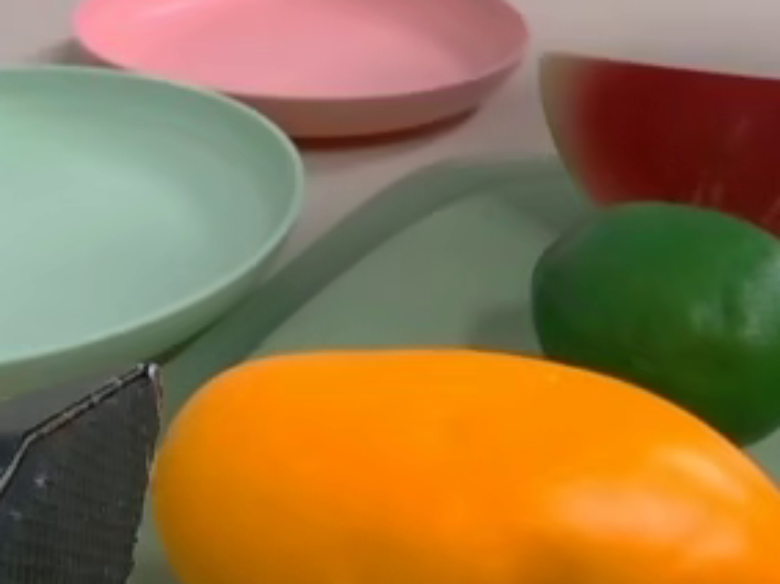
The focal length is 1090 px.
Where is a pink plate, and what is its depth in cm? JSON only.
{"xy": [417, 37], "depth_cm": 50.3}
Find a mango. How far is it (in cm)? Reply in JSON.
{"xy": [436, 535], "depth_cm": 15.3}
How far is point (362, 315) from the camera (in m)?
0.29
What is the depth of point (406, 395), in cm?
17.2
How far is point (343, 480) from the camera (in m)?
0.16
